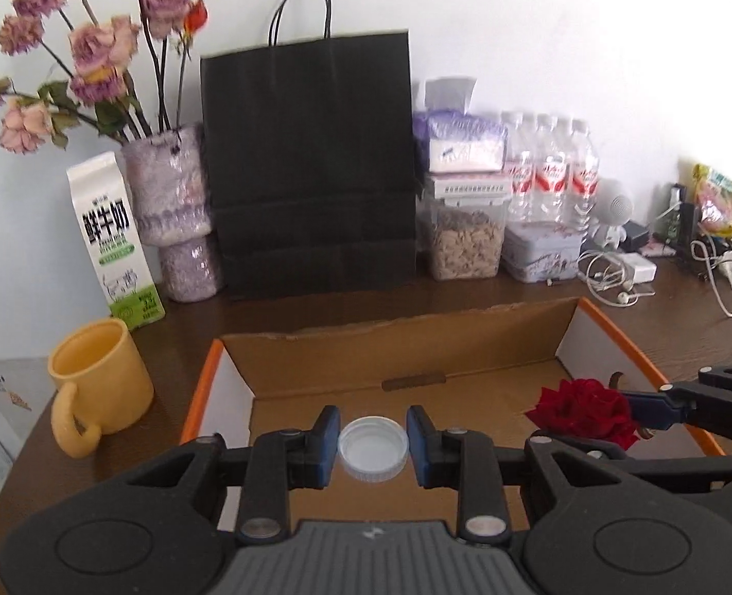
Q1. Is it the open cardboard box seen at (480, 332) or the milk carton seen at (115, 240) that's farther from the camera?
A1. The milk carton

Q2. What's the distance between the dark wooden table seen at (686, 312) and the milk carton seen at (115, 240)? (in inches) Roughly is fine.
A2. Approximately 30 in

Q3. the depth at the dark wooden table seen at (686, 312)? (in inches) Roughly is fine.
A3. Approximately 16 in

